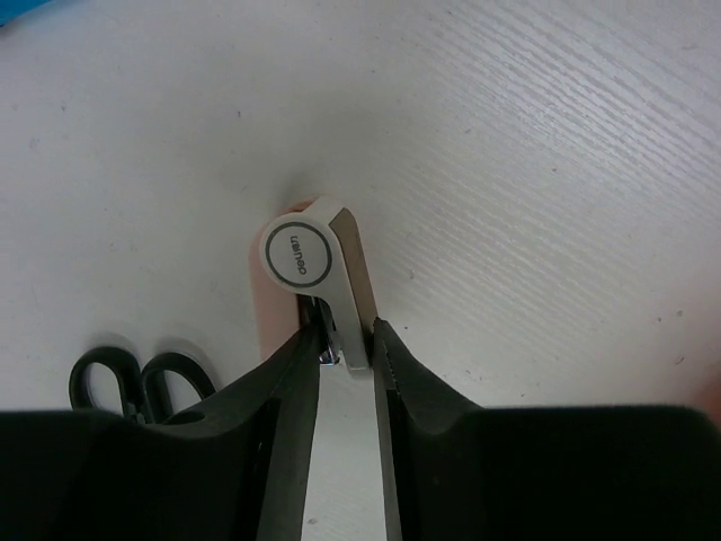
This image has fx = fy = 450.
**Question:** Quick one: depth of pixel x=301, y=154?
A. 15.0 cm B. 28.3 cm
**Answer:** A. 15.0 cm

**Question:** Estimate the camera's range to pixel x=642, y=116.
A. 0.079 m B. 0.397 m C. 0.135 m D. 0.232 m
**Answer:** C. 0.135 m

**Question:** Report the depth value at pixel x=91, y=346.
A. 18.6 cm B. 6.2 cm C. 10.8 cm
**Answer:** A. 18.6 cm

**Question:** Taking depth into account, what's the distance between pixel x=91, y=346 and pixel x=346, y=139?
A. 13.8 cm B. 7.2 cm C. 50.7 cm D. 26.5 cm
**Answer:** A. 13.8 cm

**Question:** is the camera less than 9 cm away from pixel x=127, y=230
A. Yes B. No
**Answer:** B. No

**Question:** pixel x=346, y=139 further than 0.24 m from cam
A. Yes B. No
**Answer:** B. No

